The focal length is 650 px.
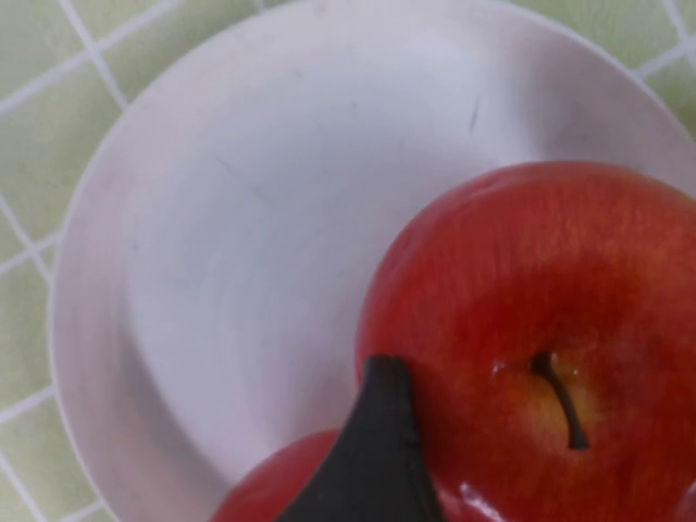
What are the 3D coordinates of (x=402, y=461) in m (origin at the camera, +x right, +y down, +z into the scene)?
(0.007, 0.022, 0.077)

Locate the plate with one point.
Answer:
[273, 218]

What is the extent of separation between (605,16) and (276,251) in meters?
0.116

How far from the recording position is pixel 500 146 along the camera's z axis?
0.193m

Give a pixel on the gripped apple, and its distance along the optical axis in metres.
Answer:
(544, 348), 0.109 metres

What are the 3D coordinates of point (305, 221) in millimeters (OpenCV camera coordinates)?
(-12, -15, 204)

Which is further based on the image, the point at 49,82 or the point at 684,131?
the point at 49,82

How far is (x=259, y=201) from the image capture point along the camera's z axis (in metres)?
0.205

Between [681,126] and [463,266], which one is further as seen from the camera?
[681,126]

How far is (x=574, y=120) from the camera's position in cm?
18.8

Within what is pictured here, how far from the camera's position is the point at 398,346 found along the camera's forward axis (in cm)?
11.0

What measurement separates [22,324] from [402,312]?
164 millimetres

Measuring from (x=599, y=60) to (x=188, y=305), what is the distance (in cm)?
14.2

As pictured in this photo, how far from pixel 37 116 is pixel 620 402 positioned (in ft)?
0.617

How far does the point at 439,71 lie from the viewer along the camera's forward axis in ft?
0.615

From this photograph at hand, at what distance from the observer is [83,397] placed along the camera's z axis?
20.4 cm

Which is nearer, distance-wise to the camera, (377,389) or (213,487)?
(377,389)

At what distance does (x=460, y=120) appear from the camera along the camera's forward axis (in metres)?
0.192

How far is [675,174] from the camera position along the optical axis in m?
0.186
